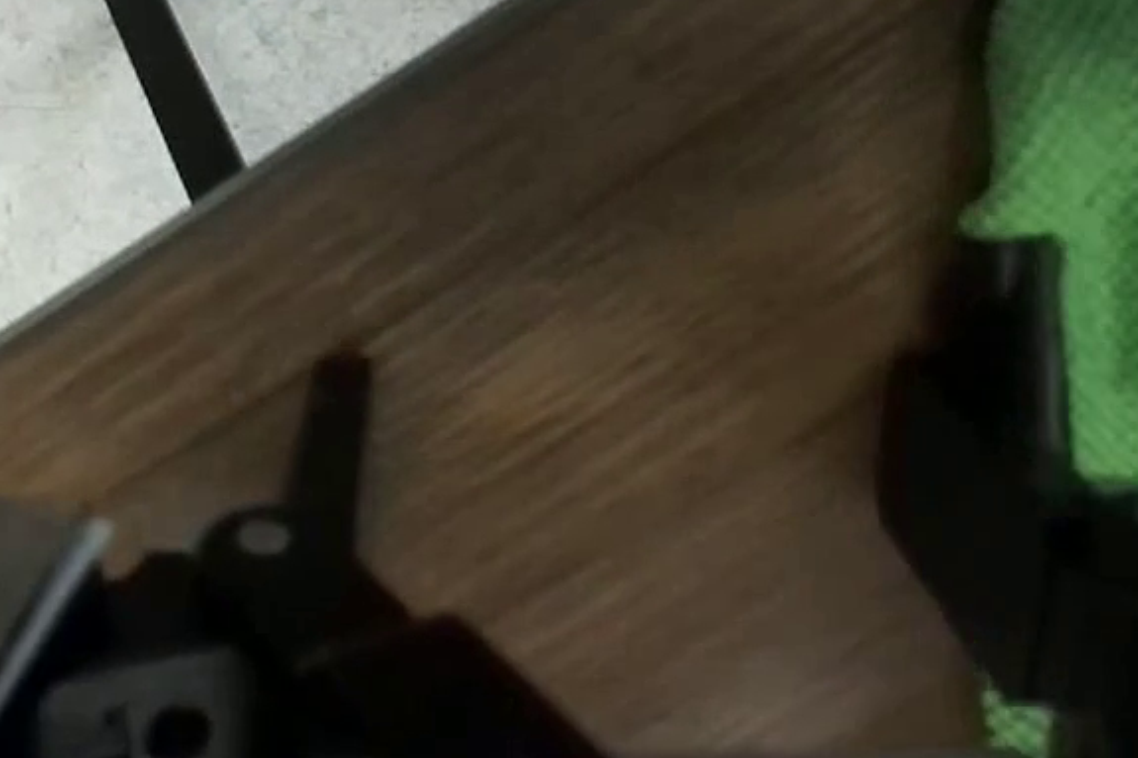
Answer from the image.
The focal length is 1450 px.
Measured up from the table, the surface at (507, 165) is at 0cm.
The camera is 16cm above the table.
